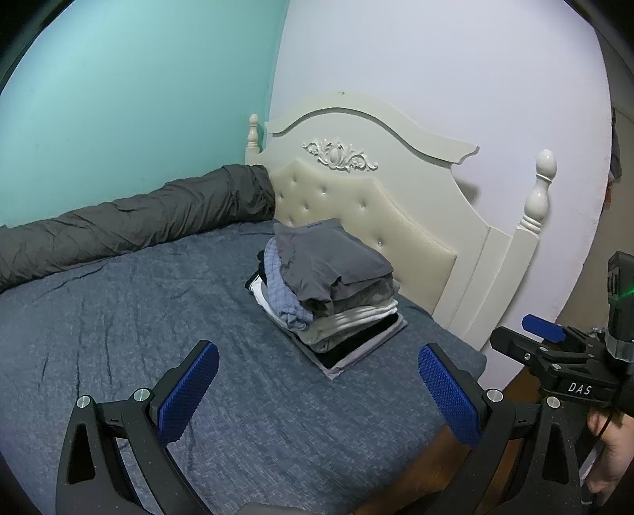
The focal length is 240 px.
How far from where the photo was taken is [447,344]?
57.9 cm

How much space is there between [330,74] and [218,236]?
89.9 cm

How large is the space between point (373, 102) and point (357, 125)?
4.11 inches

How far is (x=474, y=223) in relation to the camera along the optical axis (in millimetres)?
520

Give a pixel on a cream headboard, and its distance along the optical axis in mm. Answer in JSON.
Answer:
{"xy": [396, 206], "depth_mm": 694}

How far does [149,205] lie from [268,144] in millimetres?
670

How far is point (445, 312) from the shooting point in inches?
25.82

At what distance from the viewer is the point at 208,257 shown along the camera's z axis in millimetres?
895

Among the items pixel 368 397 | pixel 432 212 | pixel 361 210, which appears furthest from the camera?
pixel 361 210

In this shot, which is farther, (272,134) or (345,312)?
(272,134)

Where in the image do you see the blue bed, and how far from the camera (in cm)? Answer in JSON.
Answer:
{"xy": [139, 317], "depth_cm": 57.0}

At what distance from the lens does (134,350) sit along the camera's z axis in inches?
18.56

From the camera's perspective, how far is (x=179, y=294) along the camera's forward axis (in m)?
0.693

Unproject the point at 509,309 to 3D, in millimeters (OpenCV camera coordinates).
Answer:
(522, 108, 500)

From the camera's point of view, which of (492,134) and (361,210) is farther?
(361,210)

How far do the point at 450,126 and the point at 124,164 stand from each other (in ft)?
4.635

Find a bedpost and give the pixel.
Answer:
(539, 190)

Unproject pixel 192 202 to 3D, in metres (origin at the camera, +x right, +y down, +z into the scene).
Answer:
(-0.571, -0.308, 0.987)

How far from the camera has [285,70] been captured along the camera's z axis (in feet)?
3.336

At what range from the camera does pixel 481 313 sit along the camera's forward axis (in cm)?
55.0

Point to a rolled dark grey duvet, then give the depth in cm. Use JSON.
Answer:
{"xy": [131, 226], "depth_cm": 82.1}
